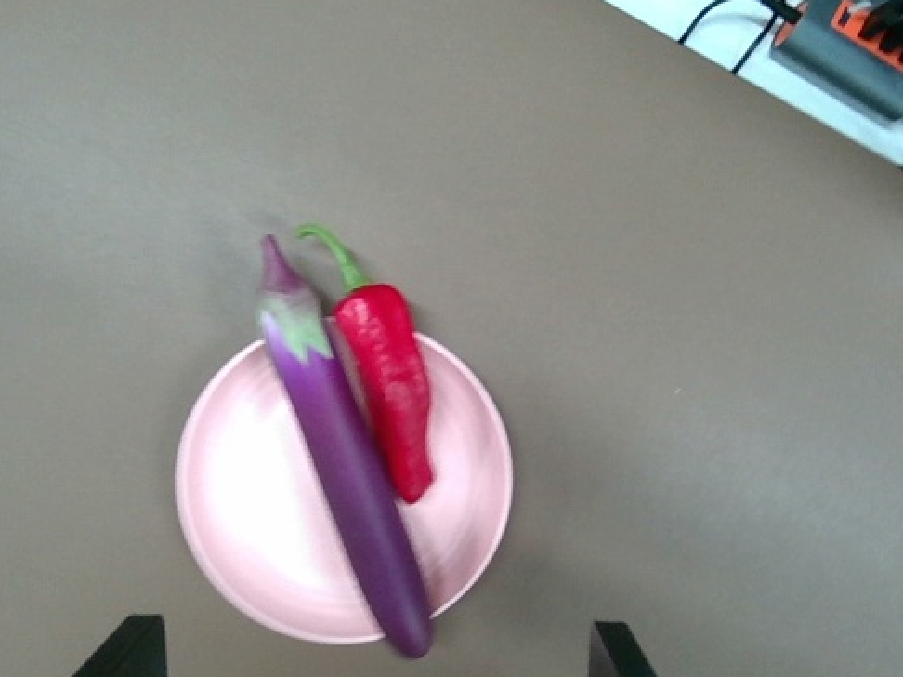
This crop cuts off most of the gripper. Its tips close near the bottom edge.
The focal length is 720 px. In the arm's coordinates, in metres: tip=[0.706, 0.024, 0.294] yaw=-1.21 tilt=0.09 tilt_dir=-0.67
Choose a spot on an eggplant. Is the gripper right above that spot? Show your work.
Eggplant: at (346, 456)
Where the gripper would land: (375, 483)
Gap right in the picture ≈ -0.016 m
Gap up in the picture ≈ 0.017 m
Picture right, in the arm's axes = (cos(yaw), sin(yaw)) = (cos(-1.21), sin(-1.21)) = (0.353, -0.936)
Picture up, in the arm's axes = (-sin(yaw), cos(yaw)) = (0.936, 0.353)
Move = gap right × picture right + gap up × picture up = -0.016 × (0.353, -0.936) + 0.017 × (0.936, 0.353) = (0.010, 0.021) m
Target = tip + move = (0.706, 0.024) + (0.010, 0.021) = (0.716, 0.045) m
Length of the move = √(0.010² + 0.021²) = 0.023 m
Lined up (within 0.02 m)? 0.023 ≥ 0.02, so no
